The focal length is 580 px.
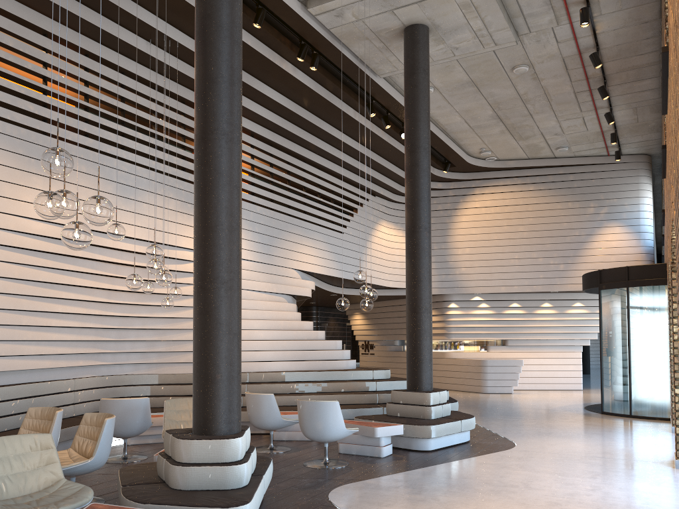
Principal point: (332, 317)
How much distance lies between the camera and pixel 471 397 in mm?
14644

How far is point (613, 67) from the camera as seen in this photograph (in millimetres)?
10145

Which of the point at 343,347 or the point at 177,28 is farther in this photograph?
the point at 343,347

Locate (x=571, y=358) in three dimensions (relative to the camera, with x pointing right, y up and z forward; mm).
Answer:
(6922, -1176, 16964)

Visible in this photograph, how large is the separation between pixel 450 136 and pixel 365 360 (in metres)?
8.76

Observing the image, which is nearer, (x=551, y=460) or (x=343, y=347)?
(x=551, y=460)

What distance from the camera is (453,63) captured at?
996cm

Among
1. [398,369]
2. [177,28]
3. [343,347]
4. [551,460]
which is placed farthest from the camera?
[343,347]

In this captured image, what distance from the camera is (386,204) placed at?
15750 millimetres

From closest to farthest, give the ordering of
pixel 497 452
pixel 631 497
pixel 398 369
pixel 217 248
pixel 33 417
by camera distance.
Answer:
pixel 217 248 < pixel 631 497 < pixel 33 417 < pixel 497 452 < pixel 398 369

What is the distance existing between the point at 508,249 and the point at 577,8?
7.86 m

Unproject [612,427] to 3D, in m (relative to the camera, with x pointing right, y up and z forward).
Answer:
(4.52, -1.78, 9.45)

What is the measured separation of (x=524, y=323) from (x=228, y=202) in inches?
530

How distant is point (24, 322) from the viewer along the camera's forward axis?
7026 millimetres

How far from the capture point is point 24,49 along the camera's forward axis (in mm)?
6946

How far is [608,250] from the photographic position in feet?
49.1

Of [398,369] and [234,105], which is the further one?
[398,369]

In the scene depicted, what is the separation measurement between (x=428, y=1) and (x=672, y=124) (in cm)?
462

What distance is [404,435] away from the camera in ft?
24.8

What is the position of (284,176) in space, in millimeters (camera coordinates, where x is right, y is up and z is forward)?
(-955, 2813, 11650)

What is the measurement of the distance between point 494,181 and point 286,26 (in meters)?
8.70

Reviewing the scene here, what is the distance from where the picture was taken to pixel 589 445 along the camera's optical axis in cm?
785

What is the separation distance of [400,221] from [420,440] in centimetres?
972
